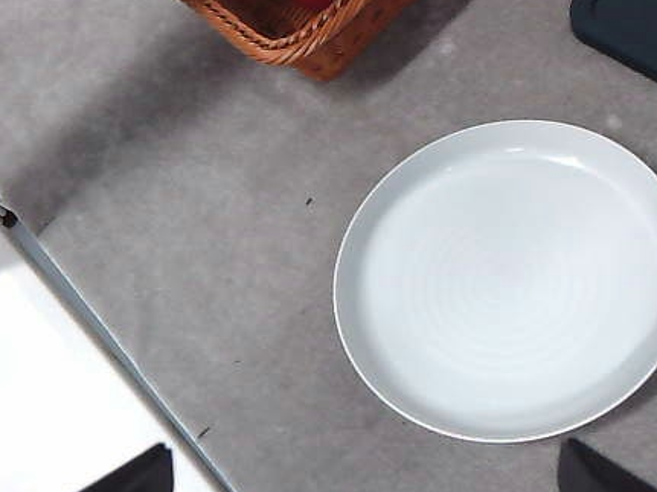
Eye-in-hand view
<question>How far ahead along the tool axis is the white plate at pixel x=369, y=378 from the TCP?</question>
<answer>~22.0 cm</answer>
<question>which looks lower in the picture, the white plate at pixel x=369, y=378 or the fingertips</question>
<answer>The fingertips</answer>
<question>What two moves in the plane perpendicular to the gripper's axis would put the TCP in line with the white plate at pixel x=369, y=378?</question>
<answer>Right by 0.2 cm; down by 10.0 cm</answer>
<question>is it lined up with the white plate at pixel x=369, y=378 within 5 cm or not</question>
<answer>No</answer>
